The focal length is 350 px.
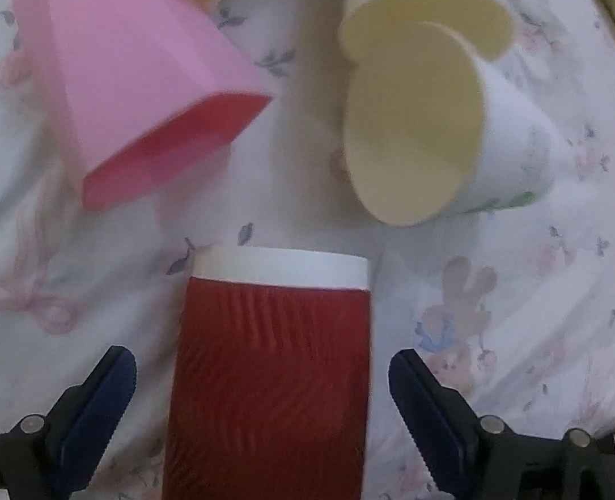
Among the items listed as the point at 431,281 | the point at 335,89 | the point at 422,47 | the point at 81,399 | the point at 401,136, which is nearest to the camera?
the point at 81,399

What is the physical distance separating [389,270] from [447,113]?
0.079 m

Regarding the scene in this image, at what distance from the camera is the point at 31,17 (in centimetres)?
6.2

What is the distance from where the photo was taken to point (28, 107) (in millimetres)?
99

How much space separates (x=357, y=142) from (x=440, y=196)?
0.048m

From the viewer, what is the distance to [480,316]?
6.70 inches

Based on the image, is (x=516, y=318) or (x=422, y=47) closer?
(x=422, y=47)

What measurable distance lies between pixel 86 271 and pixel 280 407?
0.300ft

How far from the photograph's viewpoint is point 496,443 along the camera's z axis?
6.4 cm

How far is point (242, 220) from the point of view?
13.5cm

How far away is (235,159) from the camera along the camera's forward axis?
0.130 m

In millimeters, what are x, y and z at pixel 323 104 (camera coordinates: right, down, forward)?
(8, -60, 137)

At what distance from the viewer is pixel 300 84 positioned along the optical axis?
13.3 centimetres

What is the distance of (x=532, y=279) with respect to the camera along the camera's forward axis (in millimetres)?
179

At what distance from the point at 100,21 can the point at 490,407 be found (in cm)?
24.9

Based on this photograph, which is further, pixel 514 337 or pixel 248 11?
pixel 514 337

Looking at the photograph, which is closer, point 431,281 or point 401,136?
point 401,136

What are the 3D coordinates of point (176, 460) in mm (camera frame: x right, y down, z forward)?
(-37, 63, 85)

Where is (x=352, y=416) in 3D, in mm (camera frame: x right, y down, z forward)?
(14, 48, 94)

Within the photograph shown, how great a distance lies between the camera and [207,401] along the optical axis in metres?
0.085

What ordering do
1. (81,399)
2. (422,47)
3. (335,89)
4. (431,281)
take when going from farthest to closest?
(431,281), (335,89), (422,47), (81,399)

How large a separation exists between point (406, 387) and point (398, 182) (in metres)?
0.066

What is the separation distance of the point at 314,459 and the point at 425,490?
13.9 cm
